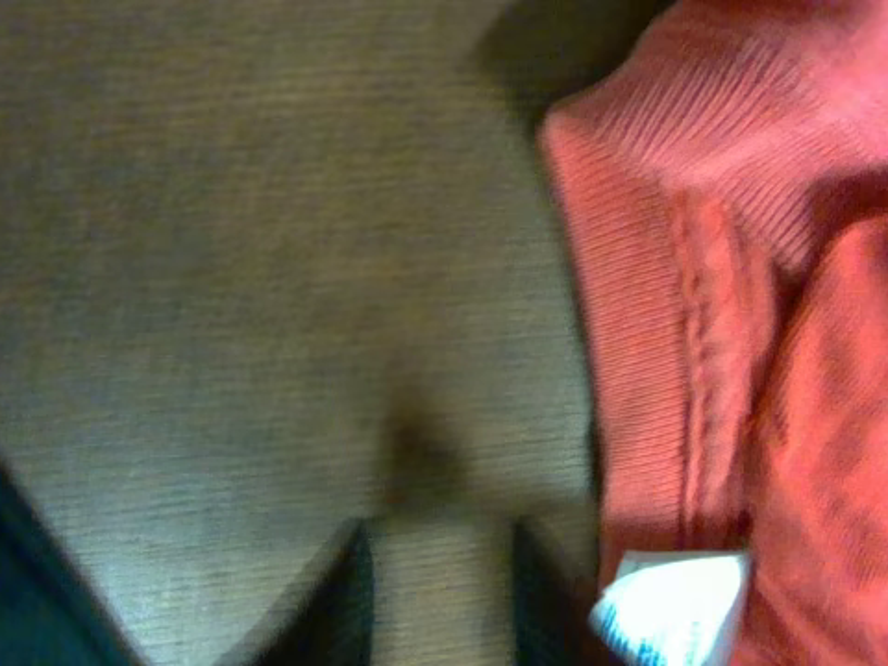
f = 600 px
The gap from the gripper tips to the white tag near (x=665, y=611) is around four centimetres.
